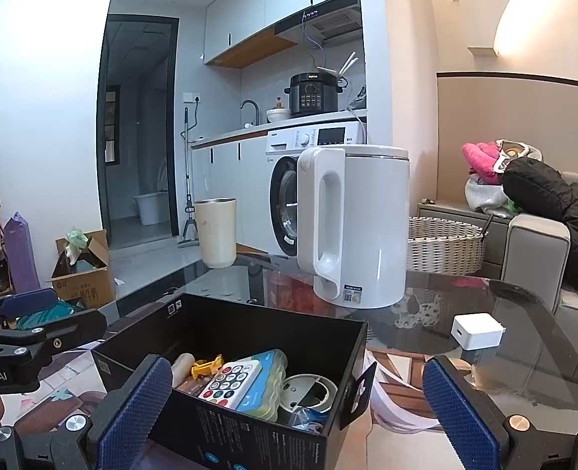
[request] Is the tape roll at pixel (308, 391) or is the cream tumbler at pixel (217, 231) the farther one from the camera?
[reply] The cream tumbler lies farther out.
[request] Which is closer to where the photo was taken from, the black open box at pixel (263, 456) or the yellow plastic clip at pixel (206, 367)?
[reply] Going with the black open box.
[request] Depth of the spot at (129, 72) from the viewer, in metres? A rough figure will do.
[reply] I'd say 3.71 m.
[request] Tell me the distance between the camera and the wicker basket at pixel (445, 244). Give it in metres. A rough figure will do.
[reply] Depth: 0.85 m.
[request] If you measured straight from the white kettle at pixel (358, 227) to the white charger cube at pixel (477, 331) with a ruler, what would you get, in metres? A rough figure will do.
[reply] About 0.20 m apart.
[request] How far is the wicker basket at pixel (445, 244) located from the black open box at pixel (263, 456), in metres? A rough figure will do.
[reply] The distance is about 0.87 m.
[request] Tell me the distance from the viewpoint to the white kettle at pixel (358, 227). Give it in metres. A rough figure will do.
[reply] 0.39 m from the camera.
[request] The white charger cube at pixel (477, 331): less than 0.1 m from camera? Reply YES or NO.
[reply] NO
